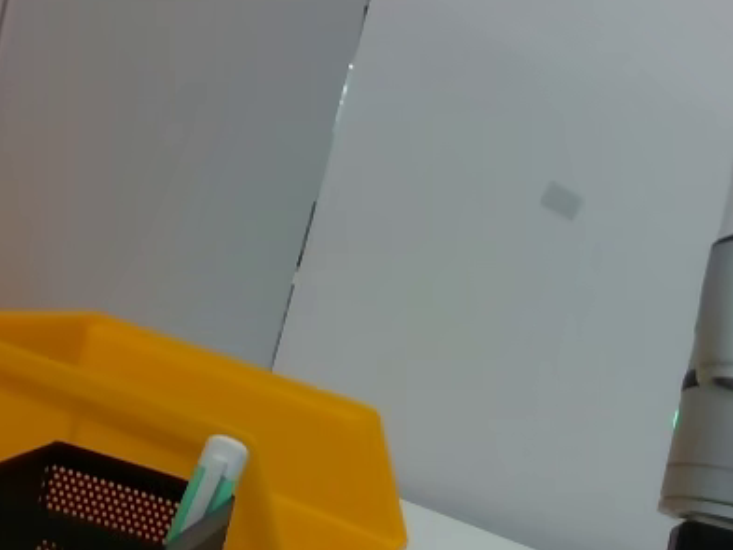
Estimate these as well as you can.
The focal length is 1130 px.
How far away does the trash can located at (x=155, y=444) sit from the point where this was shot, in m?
That's 0.474 meters.
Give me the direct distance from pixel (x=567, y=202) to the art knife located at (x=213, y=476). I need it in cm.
Looks like 54.6 centimeters.
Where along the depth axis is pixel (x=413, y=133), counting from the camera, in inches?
About 36.2 inches from the camera.
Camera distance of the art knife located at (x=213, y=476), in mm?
Depth: 395 millimeters.
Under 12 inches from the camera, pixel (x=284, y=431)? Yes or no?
no
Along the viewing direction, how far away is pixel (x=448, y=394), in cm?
91.2 centimeters, roughly.
